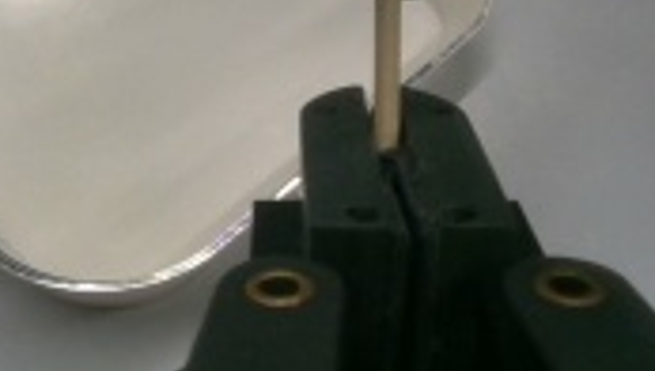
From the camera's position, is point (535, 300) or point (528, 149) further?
point (528, 149)

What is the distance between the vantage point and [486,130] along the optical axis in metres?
0.21

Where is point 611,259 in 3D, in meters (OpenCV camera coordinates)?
(0.063, 0.016, 0.189)

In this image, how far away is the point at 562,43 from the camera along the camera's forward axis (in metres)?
0.24

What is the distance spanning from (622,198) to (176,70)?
0.371 ft

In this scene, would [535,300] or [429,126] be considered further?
[429,126]

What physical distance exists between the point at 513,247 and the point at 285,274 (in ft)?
0.07

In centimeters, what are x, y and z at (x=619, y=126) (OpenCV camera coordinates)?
(7.6, -1.6, 21.7)

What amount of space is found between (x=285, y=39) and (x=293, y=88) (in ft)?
0.06

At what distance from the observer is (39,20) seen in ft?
0.67

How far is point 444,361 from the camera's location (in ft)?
0.26

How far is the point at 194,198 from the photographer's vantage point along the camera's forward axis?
17.9cm

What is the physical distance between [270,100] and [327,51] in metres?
0.02

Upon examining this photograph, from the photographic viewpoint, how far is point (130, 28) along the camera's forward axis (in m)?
0.21

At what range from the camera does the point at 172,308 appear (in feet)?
0.54

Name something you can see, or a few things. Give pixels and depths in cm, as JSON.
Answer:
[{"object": "tray", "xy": [58, 35], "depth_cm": 20.2}, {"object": "wooden skewer", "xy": [391, 43], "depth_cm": 9.6}]

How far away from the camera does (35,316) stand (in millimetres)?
157

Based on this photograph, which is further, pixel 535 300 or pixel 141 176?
pixel 141 176
